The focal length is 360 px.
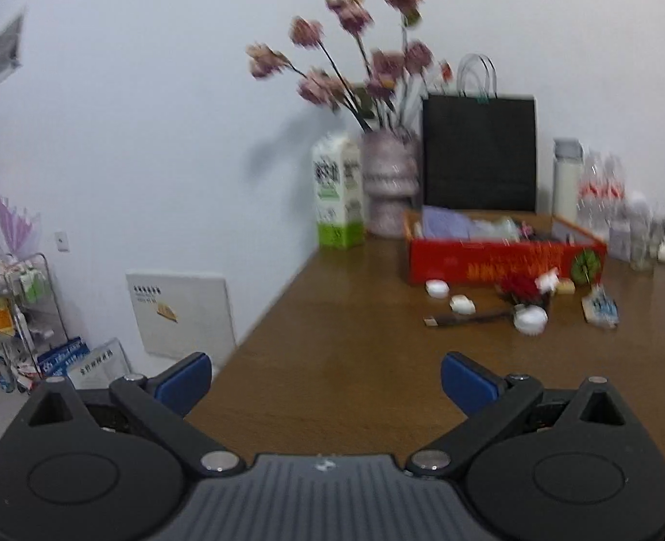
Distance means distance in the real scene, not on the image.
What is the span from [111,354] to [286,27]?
1.325 meters

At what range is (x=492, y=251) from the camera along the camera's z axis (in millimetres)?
480

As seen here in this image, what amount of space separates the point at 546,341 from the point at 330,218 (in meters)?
0.487

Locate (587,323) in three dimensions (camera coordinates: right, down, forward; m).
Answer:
(0.318, 0.067, 0.366)

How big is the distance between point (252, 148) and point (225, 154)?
0.272ft

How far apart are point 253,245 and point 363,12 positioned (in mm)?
681

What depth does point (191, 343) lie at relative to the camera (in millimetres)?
1174

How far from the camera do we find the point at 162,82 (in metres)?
0.897

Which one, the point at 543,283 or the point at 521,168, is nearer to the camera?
the point at 543,283

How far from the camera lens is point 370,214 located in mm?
820

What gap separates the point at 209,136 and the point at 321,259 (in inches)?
21.52

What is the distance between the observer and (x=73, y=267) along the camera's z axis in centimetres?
121.0

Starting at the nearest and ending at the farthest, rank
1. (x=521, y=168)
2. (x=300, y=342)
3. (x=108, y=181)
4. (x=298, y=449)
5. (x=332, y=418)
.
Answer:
(x=298, y=449) < (x=332, y=418) < (x=300, y=342) < (x=521, y=168) < (x=108, y=181)

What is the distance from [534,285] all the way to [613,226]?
394 mm

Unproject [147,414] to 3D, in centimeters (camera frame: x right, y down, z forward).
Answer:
(-4.3, 3.3, 7.1)

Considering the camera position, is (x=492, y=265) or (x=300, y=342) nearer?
(x=300, y=342)

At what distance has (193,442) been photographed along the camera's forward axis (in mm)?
64

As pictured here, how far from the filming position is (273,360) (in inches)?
14.11

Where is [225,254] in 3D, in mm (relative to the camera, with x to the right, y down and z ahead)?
(-316, -47, 1040)

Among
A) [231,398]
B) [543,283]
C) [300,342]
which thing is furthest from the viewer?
[543,283]

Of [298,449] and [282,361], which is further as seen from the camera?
[282,361]

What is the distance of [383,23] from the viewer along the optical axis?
28.97 inches

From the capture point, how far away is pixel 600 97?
66.4 centimetres
